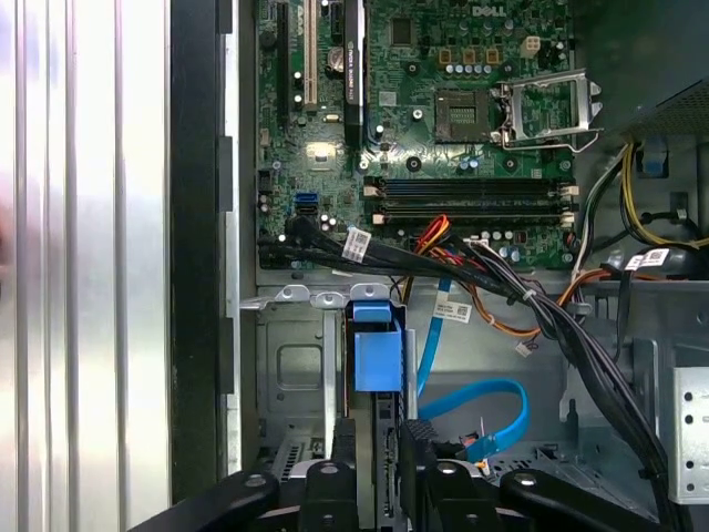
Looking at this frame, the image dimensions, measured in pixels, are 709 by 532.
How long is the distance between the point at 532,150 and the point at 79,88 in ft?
1.198

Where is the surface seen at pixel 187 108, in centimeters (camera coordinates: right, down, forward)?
(-6.7, -6.6, 17.8)

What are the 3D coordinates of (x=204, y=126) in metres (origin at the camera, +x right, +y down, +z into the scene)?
(-0.060, -0.058, 0.178)

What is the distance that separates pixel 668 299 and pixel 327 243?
0.195m

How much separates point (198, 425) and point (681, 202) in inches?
15.33

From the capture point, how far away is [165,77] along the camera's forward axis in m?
0.356

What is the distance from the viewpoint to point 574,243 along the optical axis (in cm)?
33.3

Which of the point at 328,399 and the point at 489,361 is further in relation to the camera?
the point at 489,361

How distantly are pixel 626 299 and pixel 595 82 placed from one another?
0.540 feet

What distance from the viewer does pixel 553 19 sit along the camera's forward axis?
0.343 meters

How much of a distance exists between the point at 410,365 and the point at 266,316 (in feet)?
0.564

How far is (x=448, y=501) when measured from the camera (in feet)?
0.315

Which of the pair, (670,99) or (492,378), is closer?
(670,99)

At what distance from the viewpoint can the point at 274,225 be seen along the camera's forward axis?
33.4cm

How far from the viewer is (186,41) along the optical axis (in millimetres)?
178

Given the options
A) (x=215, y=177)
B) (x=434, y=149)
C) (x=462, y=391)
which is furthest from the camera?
(x=434, y=149)

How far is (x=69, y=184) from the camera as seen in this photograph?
35.1 centimetres

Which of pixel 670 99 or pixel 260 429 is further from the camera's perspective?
pixel 260 429

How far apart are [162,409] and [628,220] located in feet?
1.264

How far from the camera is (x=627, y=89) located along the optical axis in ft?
0.936

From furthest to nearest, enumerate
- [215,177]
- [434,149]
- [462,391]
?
[434,149], [462,391], [215,177]

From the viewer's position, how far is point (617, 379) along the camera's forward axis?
244mm

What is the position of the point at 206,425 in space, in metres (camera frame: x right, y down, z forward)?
(-0.059, 0.062, 0.177)
